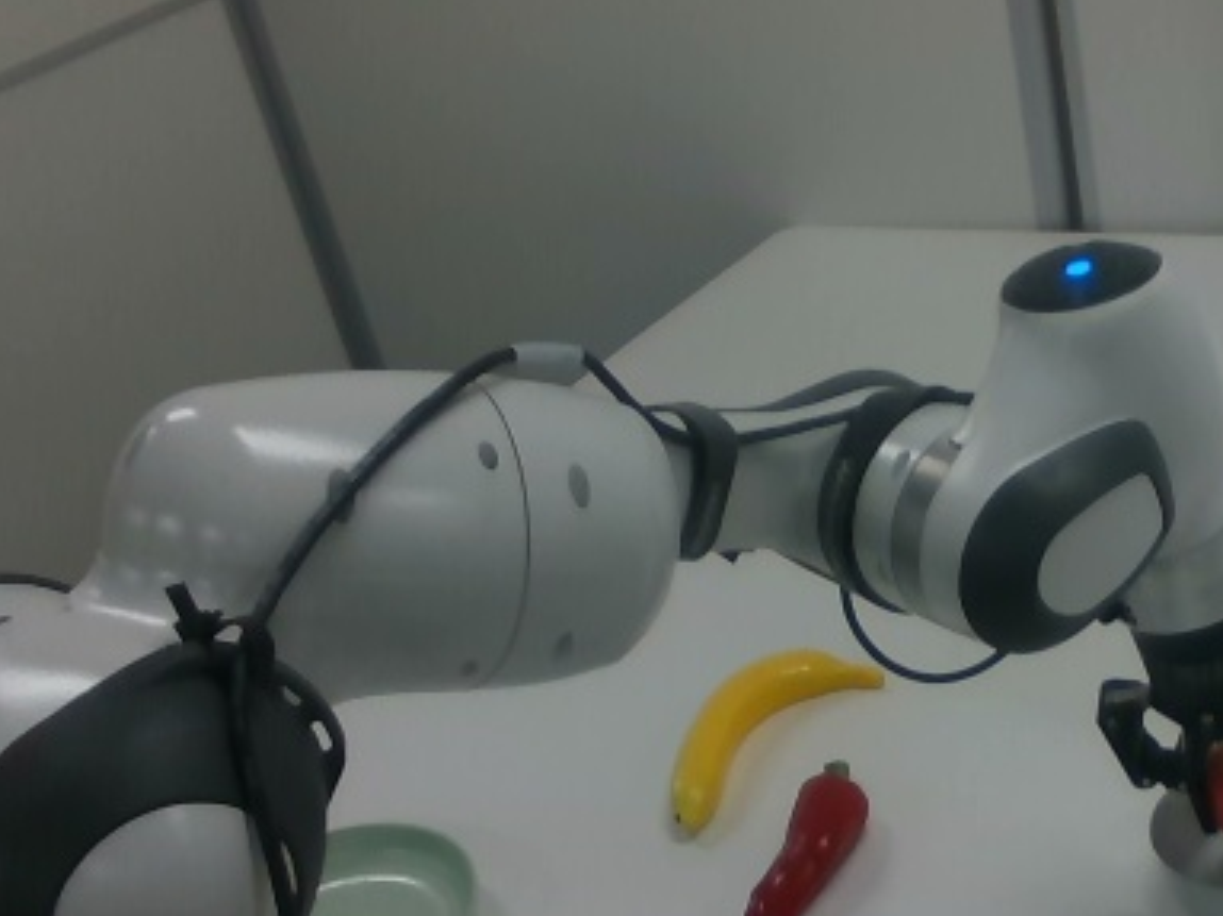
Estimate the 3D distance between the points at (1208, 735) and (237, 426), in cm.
53.8
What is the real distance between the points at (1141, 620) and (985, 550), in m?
0.143
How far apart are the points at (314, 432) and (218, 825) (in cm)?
13.3
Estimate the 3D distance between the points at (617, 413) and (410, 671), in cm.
11.8
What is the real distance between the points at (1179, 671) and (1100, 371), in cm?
18.5
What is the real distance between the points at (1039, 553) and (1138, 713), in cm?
23.0
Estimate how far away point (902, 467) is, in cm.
82.0
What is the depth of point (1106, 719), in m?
0.991
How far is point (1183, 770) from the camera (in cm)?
100.8
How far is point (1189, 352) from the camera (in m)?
0.821
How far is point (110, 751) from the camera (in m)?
0.529
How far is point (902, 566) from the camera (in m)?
0.819
